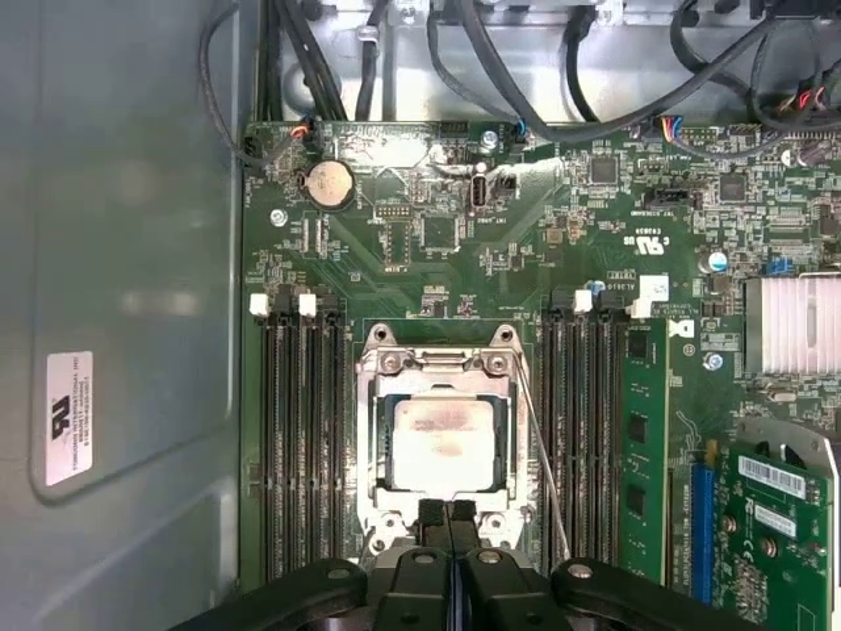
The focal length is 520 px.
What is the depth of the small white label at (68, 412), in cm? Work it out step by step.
Real span: about 3.0 cm
Opposite edges: (67, 478), (70, 353)
Apparent span = sqrt((70 - 67)^2 + (478 - 353)^2) = 125 px
Distance = focal length * real span / apparent span = 520 * 3.0 / 125 = 12.5 cm
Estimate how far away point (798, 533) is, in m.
0.17
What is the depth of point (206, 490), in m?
0.20
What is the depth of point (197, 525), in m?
0.20
